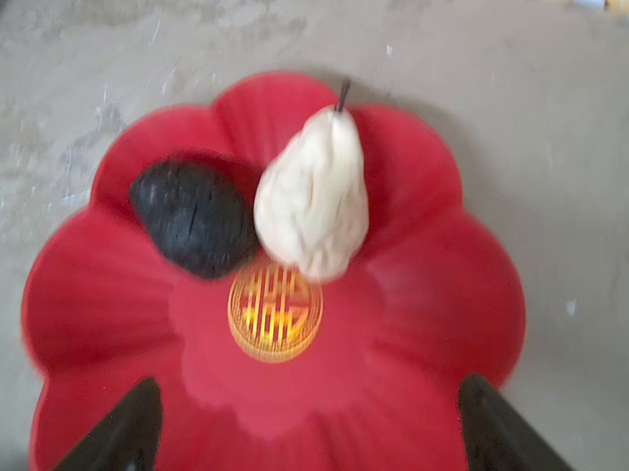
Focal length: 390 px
- Compute the depth of the round gold emblem @ (275, 304) in camera coordinates. Answer in mm. Reply in plain English.
- The round gold emblem @ (275, 304) sits about 243 millimetres away.
- How far across, left or right, is the round gold emblem @ (275, 304) from the jaws in mm? Reply in plain English.
- Best guess: 18 millimetres left.
- Determine the axial distance between the fingertips and the pear @ (309, 199). Answer in mm. Reply in plain English.
- Close to 113 millimetres.
